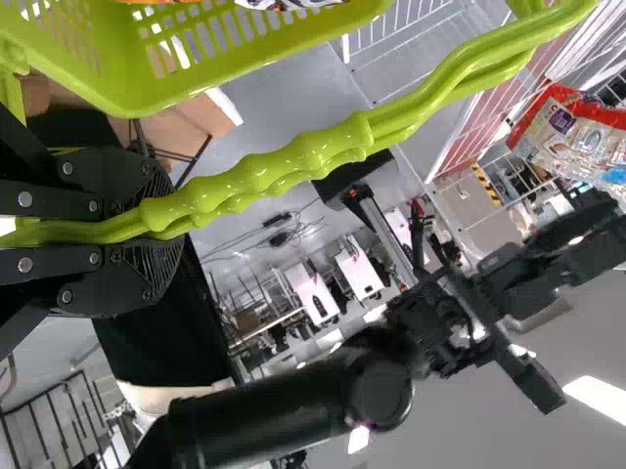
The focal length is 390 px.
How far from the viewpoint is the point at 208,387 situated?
4.107 ft

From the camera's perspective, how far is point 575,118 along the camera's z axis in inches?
18.92

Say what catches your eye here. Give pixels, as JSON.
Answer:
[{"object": "basket handle", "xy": [264, 175]}]

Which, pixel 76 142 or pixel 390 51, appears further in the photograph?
pixel 76 142

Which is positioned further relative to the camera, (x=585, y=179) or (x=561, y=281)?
(x=585, y=179)

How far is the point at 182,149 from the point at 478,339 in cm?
148.7

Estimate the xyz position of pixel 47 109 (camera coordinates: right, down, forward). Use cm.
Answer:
(-80.2, -36.7, 115.2)

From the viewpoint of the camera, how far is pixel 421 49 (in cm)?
69.3

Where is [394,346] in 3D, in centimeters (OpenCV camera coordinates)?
(8.8, 12.3, 40.8)

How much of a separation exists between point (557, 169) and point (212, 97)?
123.9cm

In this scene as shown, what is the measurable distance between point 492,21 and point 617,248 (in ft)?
1.79

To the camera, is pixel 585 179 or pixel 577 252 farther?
pixel 585 179

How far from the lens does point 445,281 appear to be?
41.1 cm

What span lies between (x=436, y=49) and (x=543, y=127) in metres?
0.27

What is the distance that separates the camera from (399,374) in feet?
1.26

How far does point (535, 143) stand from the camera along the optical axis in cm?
54.4

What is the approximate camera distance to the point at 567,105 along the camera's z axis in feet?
1.60

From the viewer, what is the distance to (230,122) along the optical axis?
166.3 centimetres
